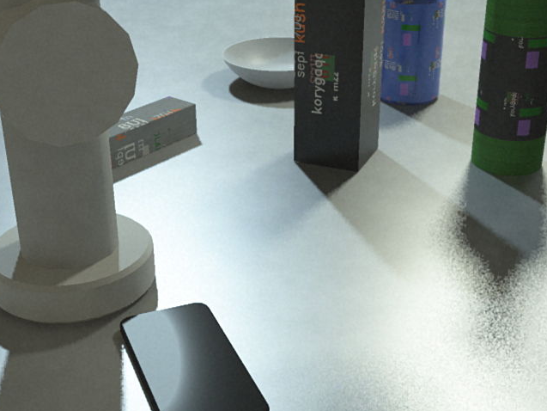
From the camera's point of view, how much farther is the bowl at (263, 58) than the point at (27, 305)?

58.0 centimetres.

How far off is the phone at (191, 367) from the bowl at (263, 58)?

71.8 centimetres.

What's farther from the viewpoint: the point at (270, 114) or the phone at (191, 367)?

The point at (270, 114).

Estimate depth: the point at (41, 122).

63.9 centimetres.

